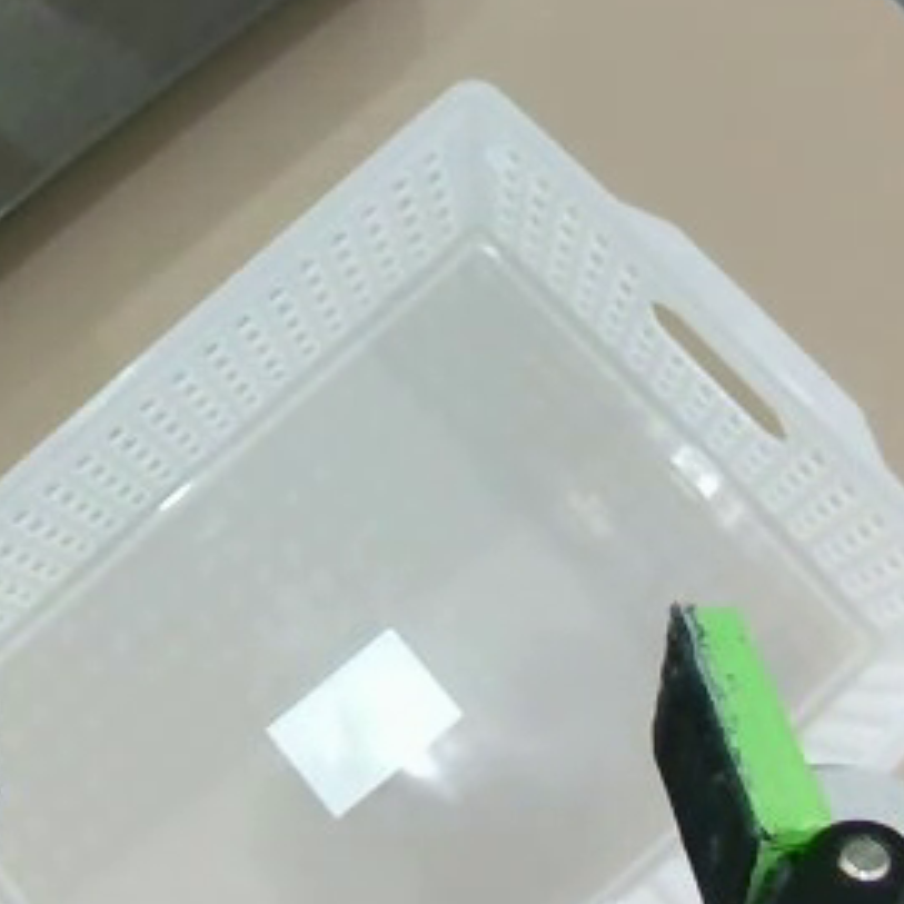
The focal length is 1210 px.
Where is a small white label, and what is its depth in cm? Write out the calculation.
Position in the image: (375, 718)
Endpoints: (303, 775), (428, 675)
Size in the image = sqrt((428 - 303)^2 + (775 - 675)^2) = 160 px
Actual size: about 5.0 cm
Distance from the camera = focal length * actual size / size in the image = 1210 * 5.0 / 160 = 37.8 cm
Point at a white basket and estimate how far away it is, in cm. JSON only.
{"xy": [472, 221], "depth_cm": 38.9}
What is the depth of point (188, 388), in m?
0.352
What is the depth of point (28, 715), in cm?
38.1
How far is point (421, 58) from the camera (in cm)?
42.3
